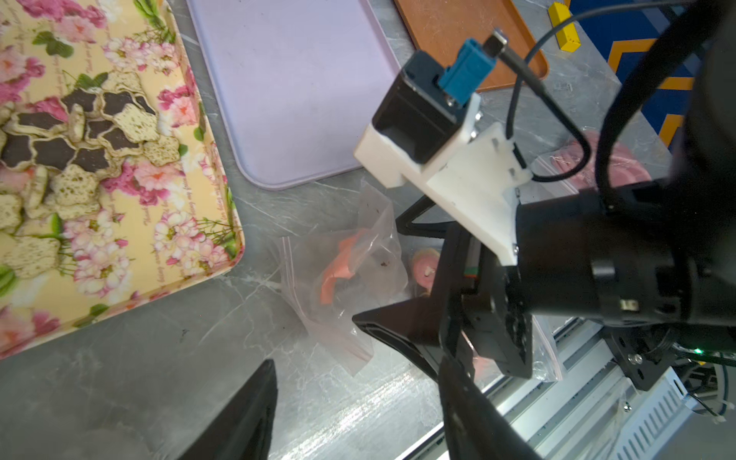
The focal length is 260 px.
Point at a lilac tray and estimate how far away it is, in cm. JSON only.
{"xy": [303, 66], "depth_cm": 30.8}
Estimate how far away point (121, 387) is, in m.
0.190
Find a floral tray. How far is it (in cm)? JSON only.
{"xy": [162, 238], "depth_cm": 22.1}
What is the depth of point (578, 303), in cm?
11.9
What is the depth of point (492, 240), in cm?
11.9
